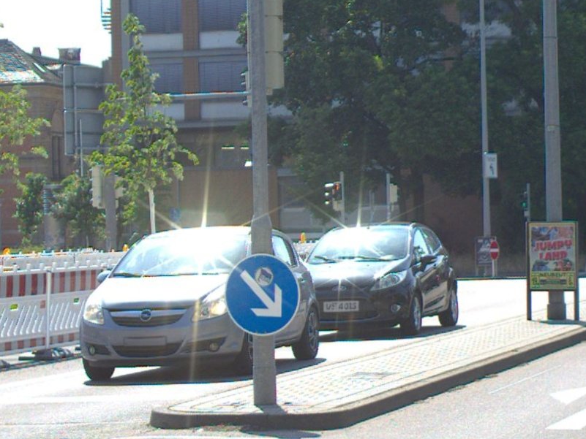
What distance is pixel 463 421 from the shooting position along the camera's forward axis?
18.6 meters

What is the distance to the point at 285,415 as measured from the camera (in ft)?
59.0

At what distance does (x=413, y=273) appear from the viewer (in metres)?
31.4

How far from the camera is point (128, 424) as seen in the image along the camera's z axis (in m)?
19.2

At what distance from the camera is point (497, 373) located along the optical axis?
74.8 feet

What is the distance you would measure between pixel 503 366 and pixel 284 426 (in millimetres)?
5741

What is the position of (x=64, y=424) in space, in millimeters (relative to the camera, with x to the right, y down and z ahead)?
(-1767, 1571, 19344)

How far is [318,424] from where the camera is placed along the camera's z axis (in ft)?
58.5

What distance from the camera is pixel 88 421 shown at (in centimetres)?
1942

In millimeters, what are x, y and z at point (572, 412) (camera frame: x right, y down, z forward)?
(2148, 1478, 19275)

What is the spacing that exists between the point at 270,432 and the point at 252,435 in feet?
1.57

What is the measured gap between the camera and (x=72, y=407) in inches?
818

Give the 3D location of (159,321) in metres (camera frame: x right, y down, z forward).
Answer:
(-1.27, 0.97, 23.85)

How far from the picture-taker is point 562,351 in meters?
26.4
